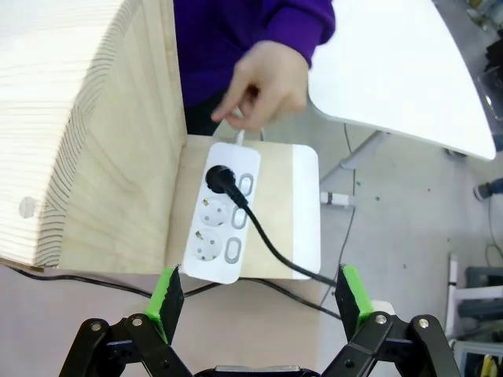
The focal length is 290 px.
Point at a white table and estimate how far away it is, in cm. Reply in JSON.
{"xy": [393, 71], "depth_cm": 61.4}
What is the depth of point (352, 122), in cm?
55.5
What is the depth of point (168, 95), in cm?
25.2
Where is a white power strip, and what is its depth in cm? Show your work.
Position in the image: (224, 236)
Edges: (196, 206), (247, 217)
Size in the image = sqrt((247 - 196)**2 + (217 - 206)**2) = 52 px
Physical size ~ 6.2 cm
Distance from the camera = focal length * physical size / size in the image = 290 * 6.2 / 52 = 34.6 cm
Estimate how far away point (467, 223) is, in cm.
154.6
